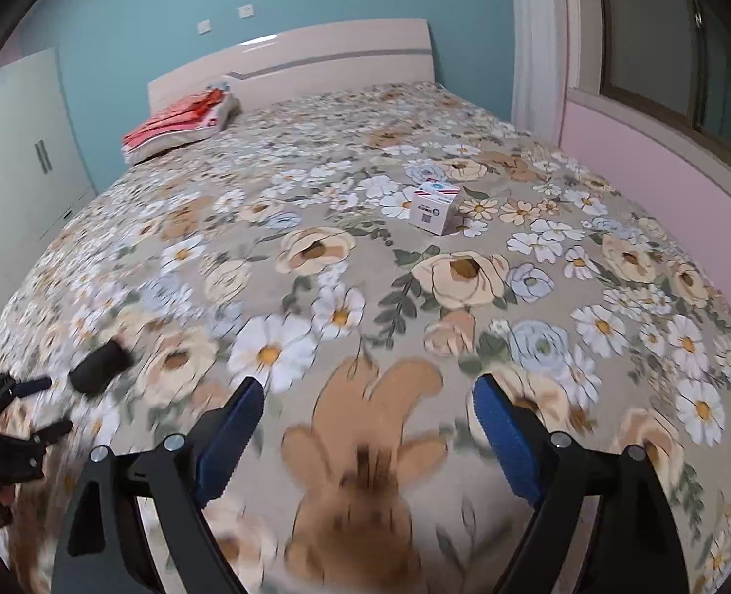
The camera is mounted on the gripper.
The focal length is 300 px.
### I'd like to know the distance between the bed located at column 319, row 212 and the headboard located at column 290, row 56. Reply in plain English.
The estimated distance from the headboard located at column 290, row 56 to the bed located at column 319, row 212 is 156.5cm.

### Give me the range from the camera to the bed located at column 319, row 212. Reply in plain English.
In this image, the depth of the bed located at column 319, row 212 is roughly 39.2cm.

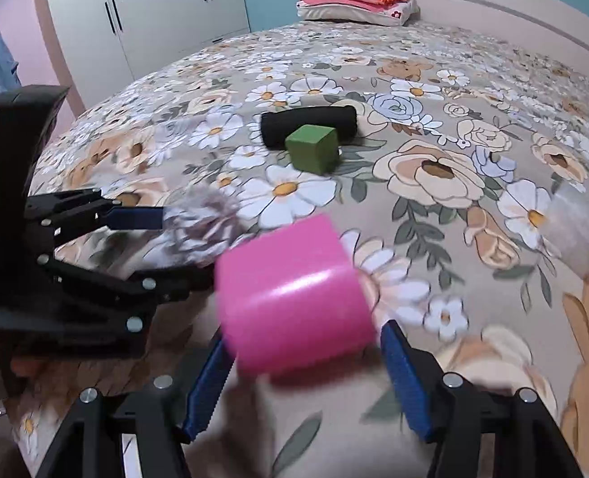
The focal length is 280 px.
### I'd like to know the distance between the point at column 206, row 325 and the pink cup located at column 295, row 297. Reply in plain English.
The estimated distance from the pink cup located at column 295, row 297 to the point at column 206, row 325 is 6.6cm.

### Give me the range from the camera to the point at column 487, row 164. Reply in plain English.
In this image, the depth of the point at column 487, row 164 is roughly 19.3cm.

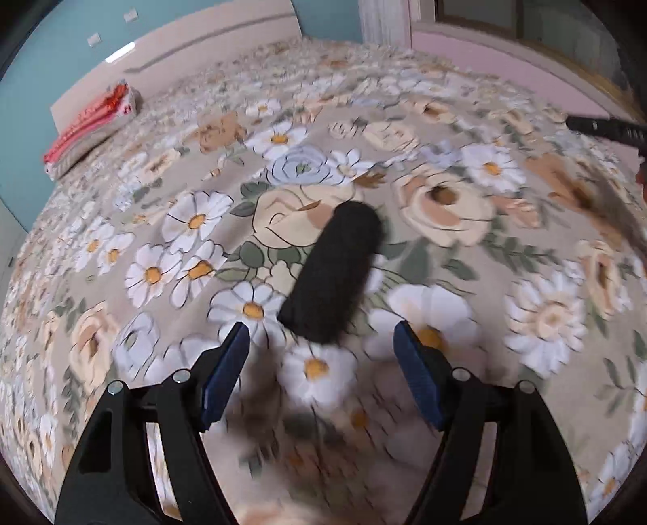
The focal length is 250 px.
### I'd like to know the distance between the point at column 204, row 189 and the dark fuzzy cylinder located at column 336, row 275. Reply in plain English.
The estimated distance from the dark fuzzy cylinder located at column 336, row 275 to the point at column 204, row 189 is 18.1cm.

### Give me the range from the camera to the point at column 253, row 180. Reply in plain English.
In this image, the depth of the point at column 253, row 180 is roughly 21.7cm.

